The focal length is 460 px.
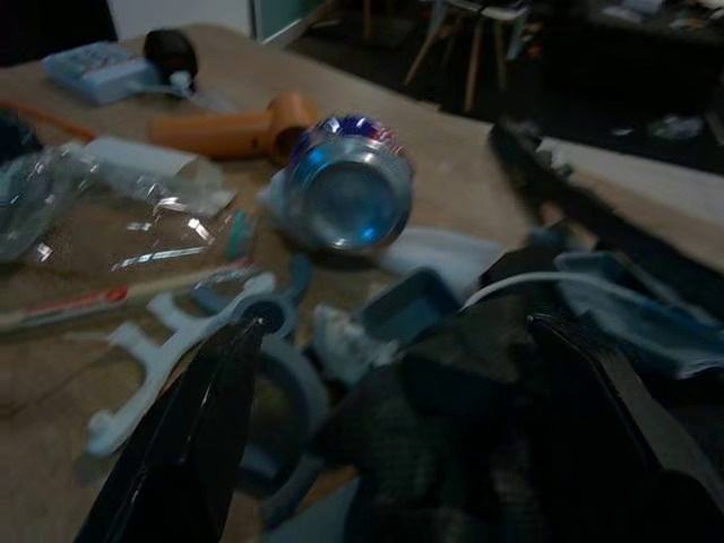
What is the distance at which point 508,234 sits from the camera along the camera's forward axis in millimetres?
294

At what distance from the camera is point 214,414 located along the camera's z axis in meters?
0.08

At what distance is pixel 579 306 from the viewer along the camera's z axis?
20.9cm

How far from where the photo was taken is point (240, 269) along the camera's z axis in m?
0.27

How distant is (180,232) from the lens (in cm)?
28.8

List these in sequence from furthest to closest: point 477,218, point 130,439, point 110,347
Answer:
point 477,218 → point 110,347 → point 130,439

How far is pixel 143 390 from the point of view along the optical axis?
20.1cm

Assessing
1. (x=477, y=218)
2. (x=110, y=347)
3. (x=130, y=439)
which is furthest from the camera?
(x=477, y=218)

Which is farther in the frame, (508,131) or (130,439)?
(508,131)

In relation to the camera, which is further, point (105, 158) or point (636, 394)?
point (105, 158)

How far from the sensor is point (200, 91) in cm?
42.6

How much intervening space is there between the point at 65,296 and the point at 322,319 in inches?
5.62

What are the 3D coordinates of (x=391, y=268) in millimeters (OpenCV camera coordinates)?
(18, 2, 271)

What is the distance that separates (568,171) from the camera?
1.128 feet

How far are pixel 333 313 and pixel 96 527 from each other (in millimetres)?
166

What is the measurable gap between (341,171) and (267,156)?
13.5cm

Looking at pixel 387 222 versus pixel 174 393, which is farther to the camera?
pixel 387 222

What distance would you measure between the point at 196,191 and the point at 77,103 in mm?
194

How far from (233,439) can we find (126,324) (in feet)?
0.58

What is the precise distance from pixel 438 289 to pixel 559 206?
0.364ft

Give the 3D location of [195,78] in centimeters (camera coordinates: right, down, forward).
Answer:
(-15.9, -17.9, 44.0)

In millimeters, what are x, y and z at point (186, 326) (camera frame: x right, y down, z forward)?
(-87, 30, 228)

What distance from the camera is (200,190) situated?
0.31 metres
